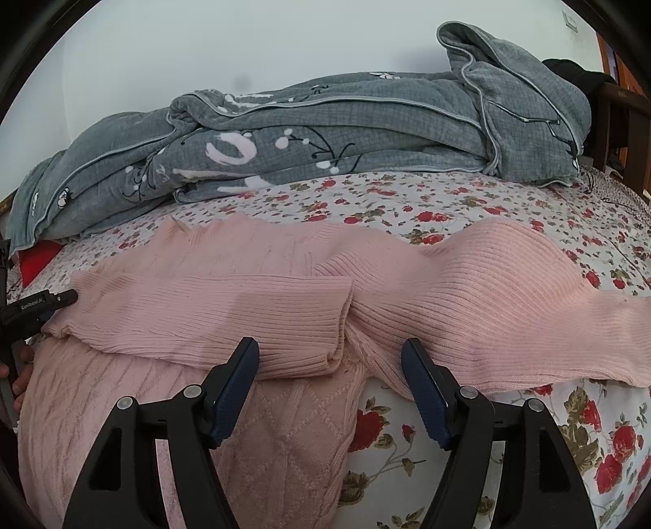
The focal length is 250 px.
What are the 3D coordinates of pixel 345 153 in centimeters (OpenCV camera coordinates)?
(2.4, -20.3, 37.8)

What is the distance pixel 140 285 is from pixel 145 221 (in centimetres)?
32.3

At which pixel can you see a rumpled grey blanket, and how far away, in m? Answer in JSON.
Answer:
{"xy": [326, 143], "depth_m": 0.367}

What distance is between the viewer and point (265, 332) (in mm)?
128

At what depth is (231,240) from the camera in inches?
9.61

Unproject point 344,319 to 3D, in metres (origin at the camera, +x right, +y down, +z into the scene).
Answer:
(0.007, 0.021, 0.122)

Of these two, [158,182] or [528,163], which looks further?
[158,182]

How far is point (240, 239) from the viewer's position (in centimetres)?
24.1

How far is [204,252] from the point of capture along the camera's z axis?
0.234 m

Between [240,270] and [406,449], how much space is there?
0.569 feet

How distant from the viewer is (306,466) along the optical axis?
7.4cm

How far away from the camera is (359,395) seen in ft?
0.337

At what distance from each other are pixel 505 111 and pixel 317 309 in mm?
460

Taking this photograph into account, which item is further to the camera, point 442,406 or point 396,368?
point 396,368

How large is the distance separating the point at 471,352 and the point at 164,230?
13.44 inches

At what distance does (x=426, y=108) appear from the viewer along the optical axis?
12.49 inches

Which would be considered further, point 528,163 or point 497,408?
point 528,163

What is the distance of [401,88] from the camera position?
0.332 m

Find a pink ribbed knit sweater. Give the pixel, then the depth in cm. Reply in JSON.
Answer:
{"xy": [468, 277], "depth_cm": 11.2}

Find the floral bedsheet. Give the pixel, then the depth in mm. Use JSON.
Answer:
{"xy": [468, 195], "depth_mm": 291}
